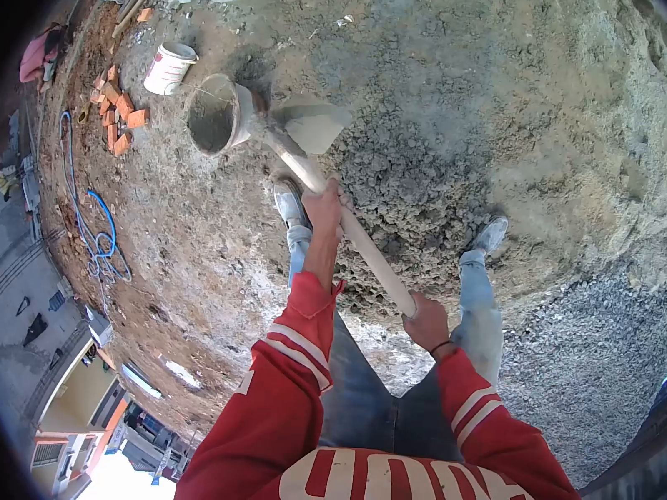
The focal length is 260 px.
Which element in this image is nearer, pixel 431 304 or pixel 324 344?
pixel 324 344

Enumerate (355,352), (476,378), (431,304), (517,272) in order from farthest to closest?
(517,272)
(355,352)
(431,304)
(476,378)

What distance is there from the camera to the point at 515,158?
2.422 ft

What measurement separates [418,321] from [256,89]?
943 mm

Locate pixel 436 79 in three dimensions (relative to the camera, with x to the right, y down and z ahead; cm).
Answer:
(34.3, -60.2, 69.5)

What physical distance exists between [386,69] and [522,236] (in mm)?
848

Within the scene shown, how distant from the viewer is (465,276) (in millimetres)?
766

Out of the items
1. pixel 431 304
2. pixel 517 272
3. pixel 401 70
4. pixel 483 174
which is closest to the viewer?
pixel 431 304

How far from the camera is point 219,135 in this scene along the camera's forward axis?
0.830m

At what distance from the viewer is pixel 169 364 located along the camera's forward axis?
3.421m

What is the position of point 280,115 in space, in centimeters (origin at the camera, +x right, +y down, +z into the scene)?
(-12.1, -29.3, 49.6)

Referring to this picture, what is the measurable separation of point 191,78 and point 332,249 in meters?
1.067

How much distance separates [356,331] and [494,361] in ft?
3.165

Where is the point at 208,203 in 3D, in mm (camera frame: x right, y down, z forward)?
(-607, -222, 1119)

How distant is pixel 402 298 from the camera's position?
47.6 cm

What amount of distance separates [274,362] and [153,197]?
4.534ft

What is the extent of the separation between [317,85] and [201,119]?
0.434 m

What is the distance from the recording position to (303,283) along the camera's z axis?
39.6 centimetres

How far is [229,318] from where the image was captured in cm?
160.2

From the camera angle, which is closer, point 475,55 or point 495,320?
point 495,320

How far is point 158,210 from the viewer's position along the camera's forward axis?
123.3 cm

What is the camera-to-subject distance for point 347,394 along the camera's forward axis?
1.569ft

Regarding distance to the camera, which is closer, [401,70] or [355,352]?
[355,352]
